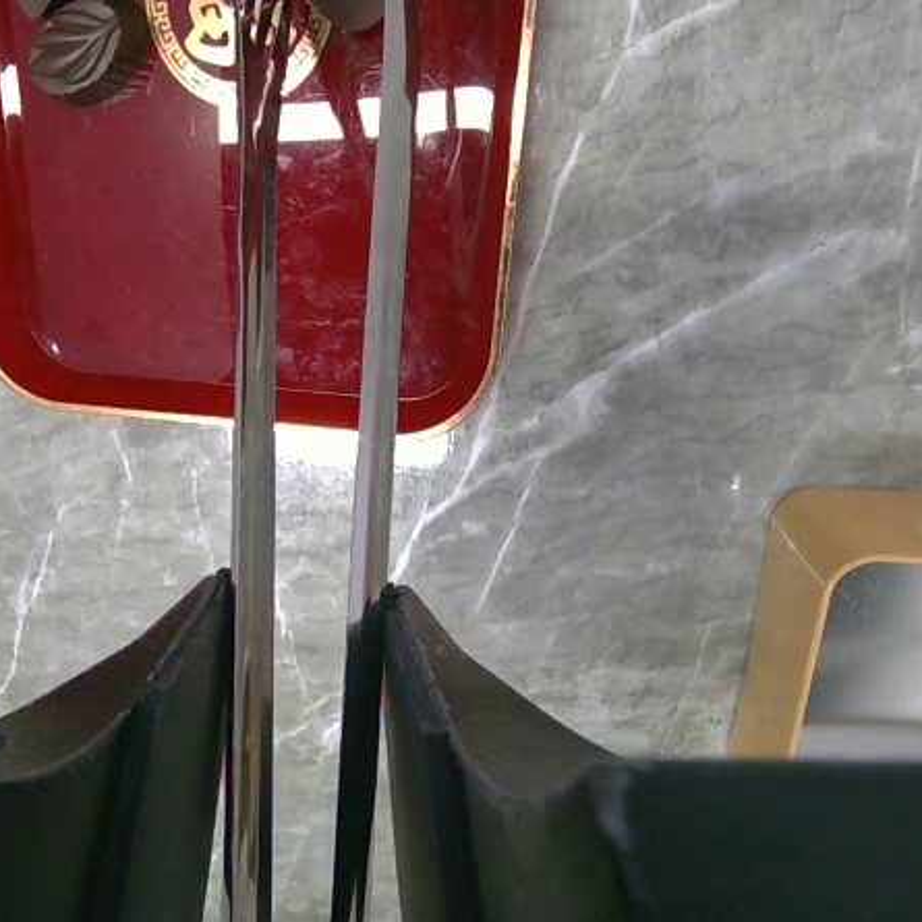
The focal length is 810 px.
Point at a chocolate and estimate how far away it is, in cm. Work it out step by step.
Pixel: (94, 52)
Opposite edges: (32, 53), (154, 53)
Size in the image = 154 − 32 = 122 px
Real size ≈ 3.4 cm
Depth = focal length × real size / size in the image = 810 × 3.4 / 122 = 22.6 cm
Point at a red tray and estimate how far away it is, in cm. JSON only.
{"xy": [94, 212], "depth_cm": 25.7}
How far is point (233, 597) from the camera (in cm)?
14.6
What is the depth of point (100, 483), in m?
0.296
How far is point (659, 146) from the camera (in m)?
0.219
